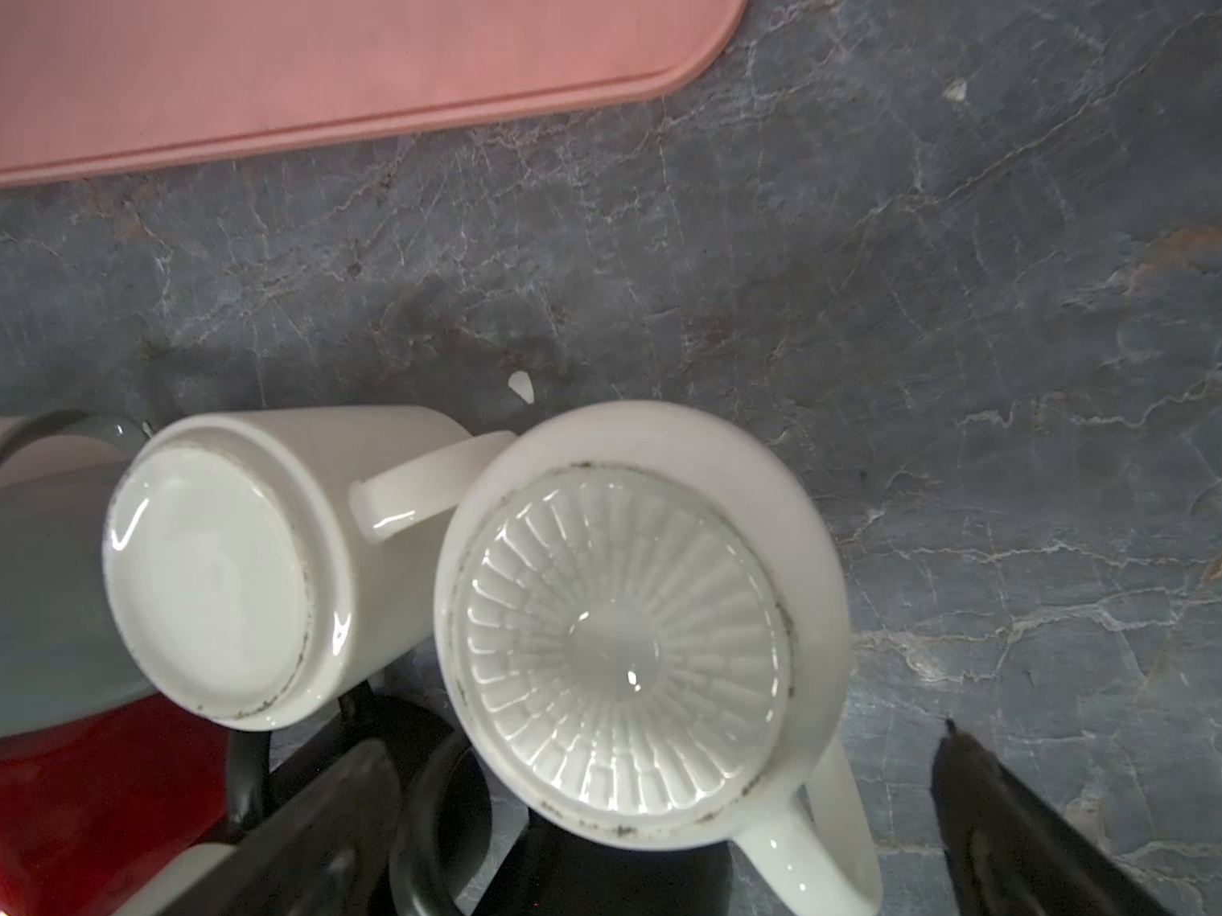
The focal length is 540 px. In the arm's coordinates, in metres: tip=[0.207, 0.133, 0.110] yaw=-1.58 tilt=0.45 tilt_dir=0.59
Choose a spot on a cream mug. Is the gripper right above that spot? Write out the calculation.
Cream mug: at (211, 569)
Where the gripper would land: (667, 750)
Error right in the image ≈ -0.124 m
Error up in the image ≈ 0.021 m
Image right, in the arm's axes = (cos(yaw), sin(yaw)) = (cos(-1.58), sin(-1.58)) = (-0.009, -1.000)
Image up, in the arm's axes = (-sin(yaw), cos(yaw)) = (1.000, -0.009)
Move = error right × image right + error up × image up = -0.124 × (-0.009, -1.000) + 0.021 × (1.000, -0.009) = (0.022, 0.124) m
New position = tip + move = (0.207, 0.133) + (0.022, 0.124) = (0.229, 0.257) m
Length of the move = √(0.022² + 0.124²) = 0.126 m
Lined up (within 0.02 m)? 0.126 ≥ 0.02, so no
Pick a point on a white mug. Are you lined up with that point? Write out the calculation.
White mug: at (637, 634)
Where the gripper would land: (667, 750)
Error right in the image ≈ -0.006 m
Error up in the image ≈ 0.020 m
Image right, in the arm's axes = (cos(yaw), sin(yaw)) = (cos(-1.58), sin(-1.58)) = (-0.009, -1.000)
Image up, in the arm's axes = (-sin(yaw), cos(yaw)) = (1.000, -0.009)
Move = error right × image right + error up × image up = -0.006 × (-0.009, -1.000) + 0.020 × (1.000, -0.009) = (0.020, 0.006) m
New position = tip + move = (0.207, 0.133) + (0.020, 0.006) = (0.227, 0.139) m
Length of the move = √(0.020² + 0.006²) = 0.021 m
Lined up (within 0.02 m)? 0.021 ≥ 0.02, so no
